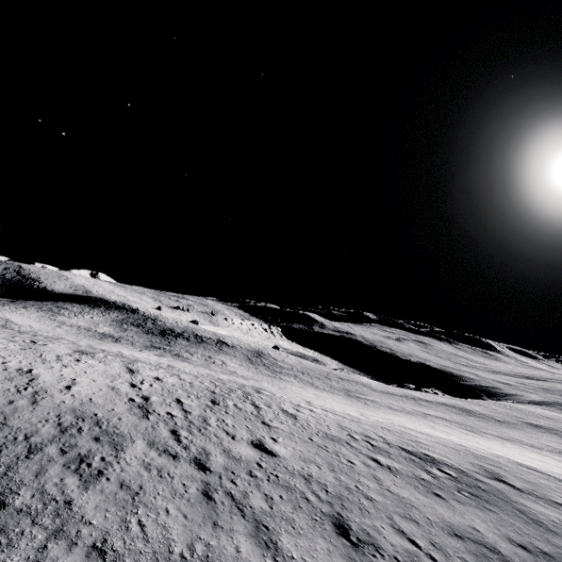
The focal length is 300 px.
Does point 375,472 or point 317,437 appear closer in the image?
point 375,472

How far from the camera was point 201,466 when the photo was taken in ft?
34.5

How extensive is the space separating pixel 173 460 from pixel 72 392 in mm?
6986

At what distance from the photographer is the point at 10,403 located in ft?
38.4

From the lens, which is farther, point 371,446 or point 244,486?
point 371,446

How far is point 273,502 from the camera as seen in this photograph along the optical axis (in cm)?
948

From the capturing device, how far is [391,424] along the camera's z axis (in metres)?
24.3

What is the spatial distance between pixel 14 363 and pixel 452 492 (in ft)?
72.3

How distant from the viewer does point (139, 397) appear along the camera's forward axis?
50.2ft

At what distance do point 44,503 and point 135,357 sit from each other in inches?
839

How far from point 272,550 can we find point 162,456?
16.1 feet

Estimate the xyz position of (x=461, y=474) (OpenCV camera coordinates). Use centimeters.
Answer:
(876, 946, 1494)

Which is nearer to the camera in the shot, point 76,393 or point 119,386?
point 76,393

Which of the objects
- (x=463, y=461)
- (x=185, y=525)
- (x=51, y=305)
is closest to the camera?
(x=185, y=525)

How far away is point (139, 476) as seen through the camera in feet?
30.4

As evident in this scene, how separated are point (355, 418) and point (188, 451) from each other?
50.5 ft

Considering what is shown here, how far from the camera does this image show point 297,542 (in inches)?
318

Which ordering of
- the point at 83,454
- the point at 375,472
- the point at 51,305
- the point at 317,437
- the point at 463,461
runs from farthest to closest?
the point at 51,305, the point at 463,461, the point at 317,437, the point at 375,472, the point at 83,454

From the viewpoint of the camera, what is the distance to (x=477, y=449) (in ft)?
73.5

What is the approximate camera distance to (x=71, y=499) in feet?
25.7

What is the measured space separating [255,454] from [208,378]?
44.6 ft

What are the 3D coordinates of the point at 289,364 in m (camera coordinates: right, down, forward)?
(1.77, 17.32, 62.28)

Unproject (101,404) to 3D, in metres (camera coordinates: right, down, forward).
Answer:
(-7.99, 5.54, 13.37)
